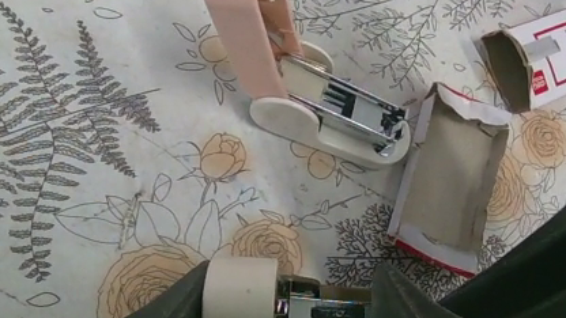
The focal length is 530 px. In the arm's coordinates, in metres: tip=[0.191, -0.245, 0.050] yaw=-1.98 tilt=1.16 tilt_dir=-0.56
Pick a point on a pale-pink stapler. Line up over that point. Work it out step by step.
Pale-pink stapler: at (302, 103)
Spot straight below the gripper: (281, 281)
Offset right in the image ~ 0.010 m
Offset up in the image ~ 0.064 m
Image right, in the arm's axes = (cos(yaw), sin(yaw)) = (cos(-1.98), sin(-1.98)) = (-0.398, -0.917)
Image up, in the arm's axes = (-sin(yaw), cos(yaw)) = (0.917, -0.398)
Move = offset right * image right + offset up * image up = 0.010 * (-0.398, -0.917) + 0.064 * (0.917, -0.398) = (0.055, -0.035) m
New position = tip + move = (0.191, -0.245) + (0.055, -0.035) = (0.246, -0.280) m
Length of the move = sqrt(0.055**2 + (-0.035)**2) = 0.065 m
Lined up before the move (within 0.02 m)? 0.065 >= 0.02, so no
